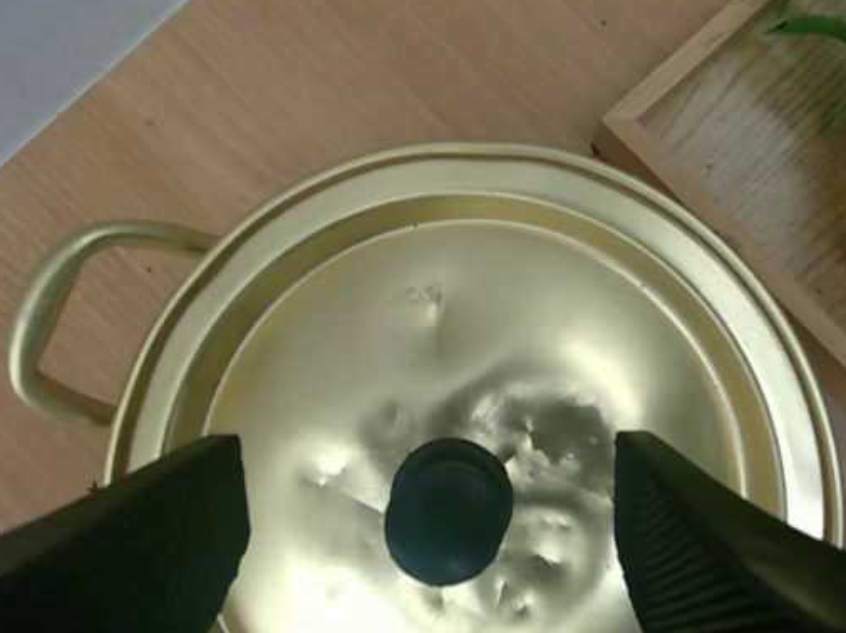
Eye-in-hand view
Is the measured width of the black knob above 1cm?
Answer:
yes
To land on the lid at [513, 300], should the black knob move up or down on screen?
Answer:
up
